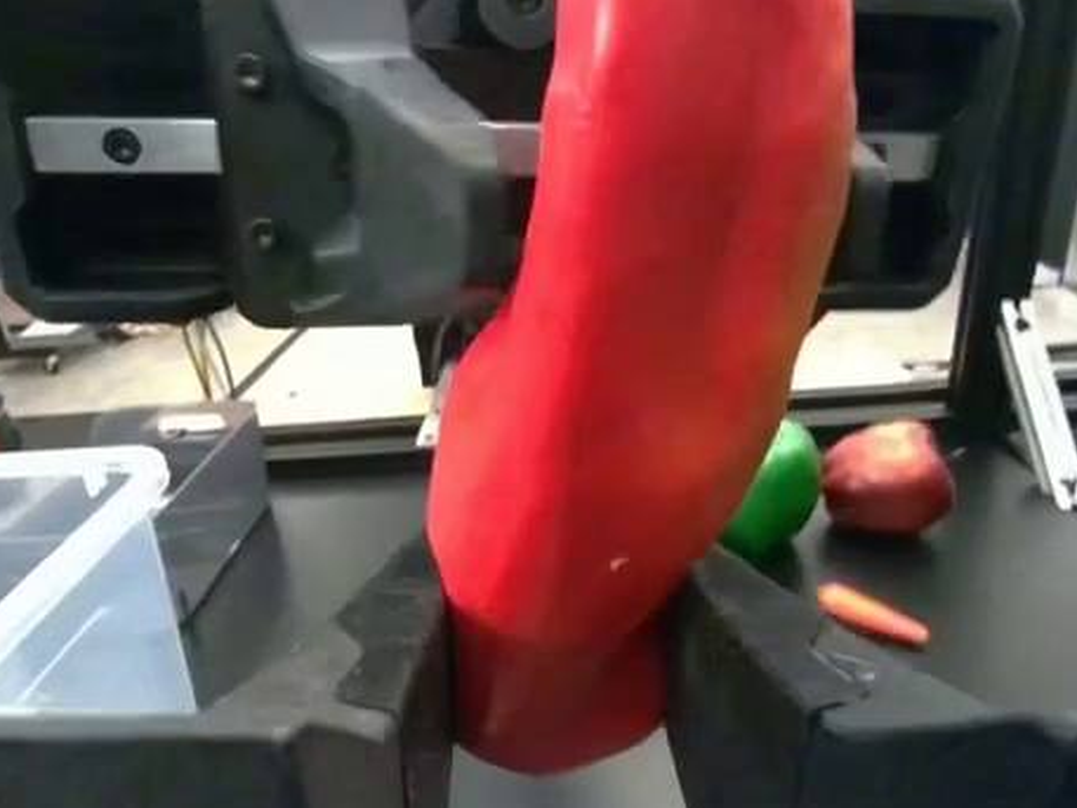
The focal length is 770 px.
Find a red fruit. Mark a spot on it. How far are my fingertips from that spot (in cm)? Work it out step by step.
Where the fingertips would meet: at (556, 557), depth ~ 11.0 cm
Red fruit: at (889, 486), depth ~ 46.4 cm
Forward = object depth - fingertip depth = 46.4 - 11.0 = 35.4 cm
Right of the fingertips ~ 23.7 cm
Down from the fingertips ~ 1.9 cm
Total distance = sqrt(forward**2 + right**2 + down**2) = sqrt(35.4**2 + 23.7**2 + 1.9**2) = 42.6 cm
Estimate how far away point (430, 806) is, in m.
0.084
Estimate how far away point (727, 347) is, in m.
0.071
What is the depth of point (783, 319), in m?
0.071
